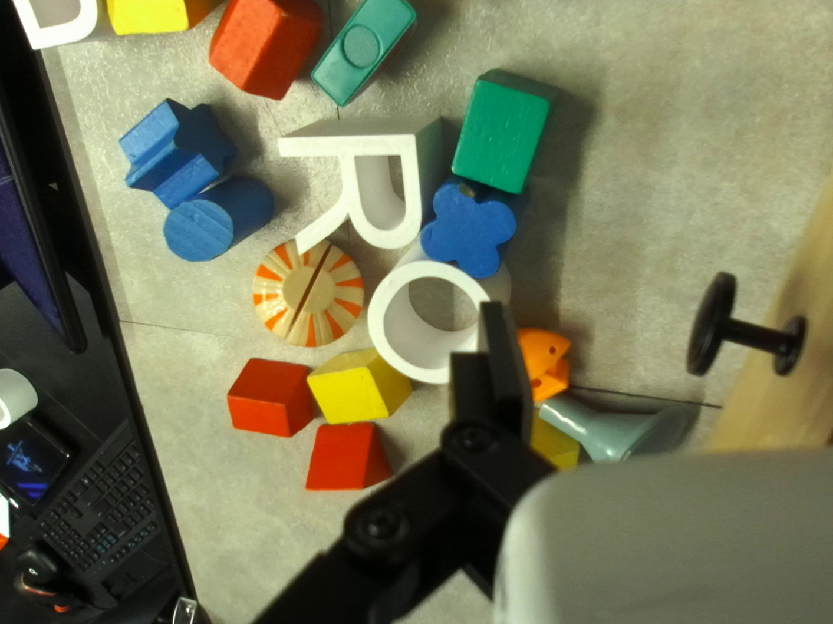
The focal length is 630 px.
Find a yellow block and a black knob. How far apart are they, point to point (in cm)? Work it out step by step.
Yellow block: pixel (360, 388), depth ≈ 33.4 cm
Black knob: pixel (726, 329), depth ≈ 17.1 cm
Offset across the image ≈ 12.1 cm
Depth offset = 33.4 - 17.1 = 16.3 cm
Total distance = √(offset across the image² + depth offset²) = √(12.1² + 16.3²) = 20.3 cm
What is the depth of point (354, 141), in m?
0.27
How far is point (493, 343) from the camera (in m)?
0.13
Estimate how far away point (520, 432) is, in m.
0.11
